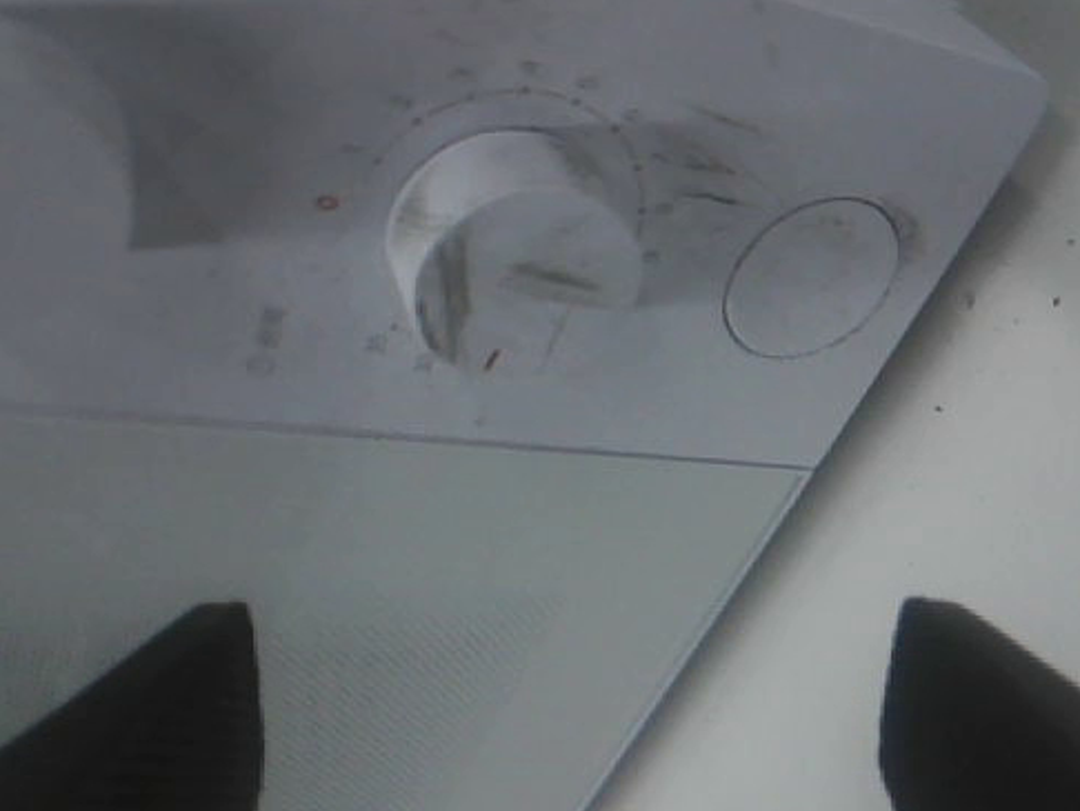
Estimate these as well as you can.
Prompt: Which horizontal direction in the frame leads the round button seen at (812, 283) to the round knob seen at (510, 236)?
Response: left

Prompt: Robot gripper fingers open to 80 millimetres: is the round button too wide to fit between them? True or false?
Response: false

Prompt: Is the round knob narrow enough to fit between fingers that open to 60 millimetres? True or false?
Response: true

